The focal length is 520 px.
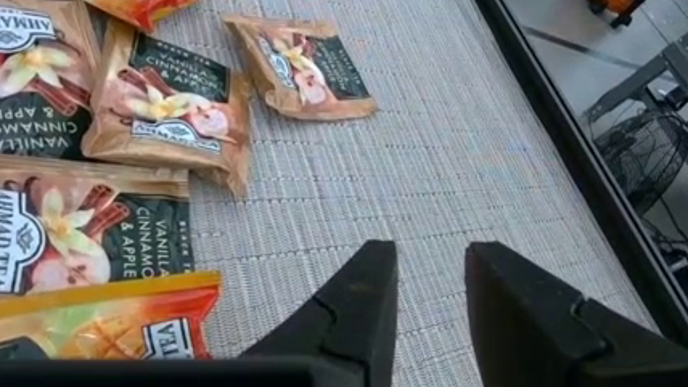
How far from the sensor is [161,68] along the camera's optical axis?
0.23 m

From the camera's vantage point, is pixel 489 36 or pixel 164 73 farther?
pixel 489 36

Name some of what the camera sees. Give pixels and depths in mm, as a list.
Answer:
- loose tea packets (55,97): 191 mm

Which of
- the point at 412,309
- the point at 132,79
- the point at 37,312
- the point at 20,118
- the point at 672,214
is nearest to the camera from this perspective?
the point at 37,312

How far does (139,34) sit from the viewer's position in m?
0.23

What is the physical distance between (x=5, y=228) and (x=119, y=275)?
34mm

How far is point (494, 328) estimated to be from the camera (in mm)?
86

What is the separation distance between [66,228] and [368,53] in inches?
8.13

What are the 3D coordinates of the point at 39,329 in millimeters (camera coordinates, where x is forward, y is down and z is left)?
(147, 37, 82)

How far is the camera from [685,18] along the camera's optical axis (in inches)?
156.57

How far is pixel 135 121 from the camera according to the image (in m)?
0.20

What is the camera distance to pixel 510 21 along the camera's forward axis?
0.42 meters

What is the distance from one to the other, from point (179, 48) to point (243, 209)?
0.08m

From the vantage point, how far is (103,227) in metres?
0.18

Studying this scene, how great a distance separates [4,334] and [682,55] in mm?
2608

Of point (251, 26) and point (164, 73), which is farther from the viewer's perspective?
point (251, 26)

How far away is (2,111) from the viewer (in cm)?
17.9

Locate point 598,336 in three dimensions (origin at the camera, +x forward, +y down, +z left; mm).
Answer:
(63, 18, -31)
